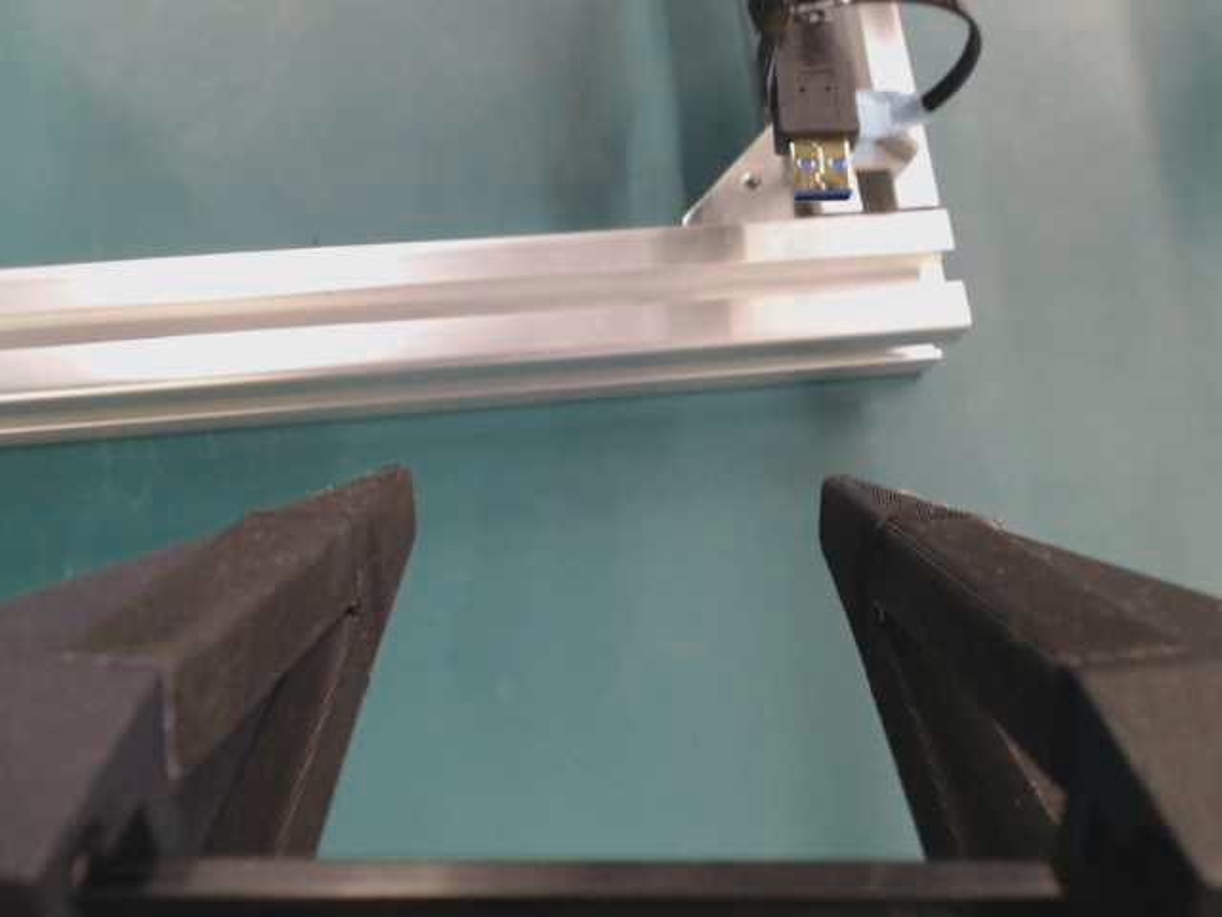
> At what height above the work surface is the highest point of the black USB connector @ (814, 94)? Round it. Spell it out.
Seven centimetres
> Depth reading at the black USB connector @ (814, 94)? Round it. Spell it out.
Twenty-four centimetres
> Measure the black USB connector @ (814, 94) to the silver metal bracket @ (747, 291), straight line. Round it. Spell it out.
Five centimetres
